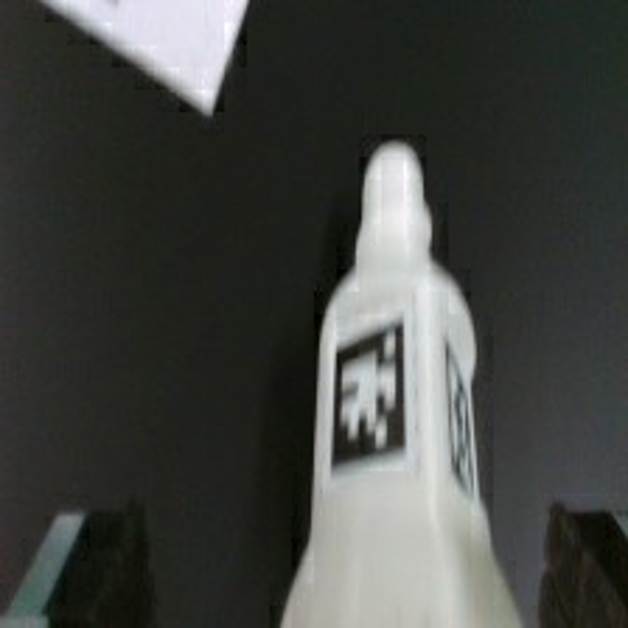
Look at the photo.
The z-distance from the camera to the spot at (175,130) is 0.177 meters.
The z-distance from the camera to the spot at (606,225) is 0.172 meters.
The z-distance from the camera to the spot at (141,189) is 0.169 meters.
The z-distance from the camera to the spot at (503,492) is 0.143 meters.
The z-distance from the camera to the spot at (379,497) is 0.091 meters.
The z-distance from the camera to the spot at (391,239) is 0.124 meters.
